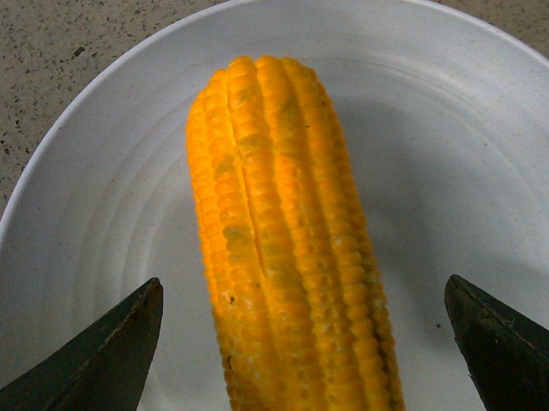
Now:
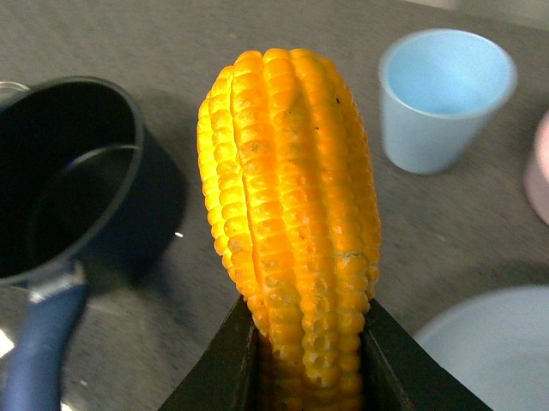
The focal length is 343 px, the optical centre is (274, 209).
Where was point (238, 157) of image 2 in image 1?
moved
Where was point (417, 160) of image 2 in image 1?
out of view
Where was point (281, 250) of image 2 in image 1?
moved
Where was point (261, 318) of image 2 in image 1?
moved
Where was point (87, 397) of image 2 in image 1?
out of view
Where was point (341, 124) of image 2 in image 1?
moved
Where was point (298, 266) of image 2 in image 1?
moved
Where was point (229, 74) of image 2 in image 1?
moved
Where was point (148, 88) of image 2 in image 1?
out of view
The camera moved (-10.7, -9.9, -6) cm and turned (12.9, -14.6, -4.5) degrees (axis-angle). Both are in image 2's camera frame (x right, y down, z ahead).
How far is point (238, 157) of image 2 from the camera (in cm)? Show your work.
Match in image 1: it moved, so can't triangulate
Estimated depth ≈ 8.0 cm
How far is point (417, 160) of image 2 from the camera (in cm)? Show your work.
Match in image 1: out of view, so can't triangulate
Estimated depth ≈ 25.5 cm
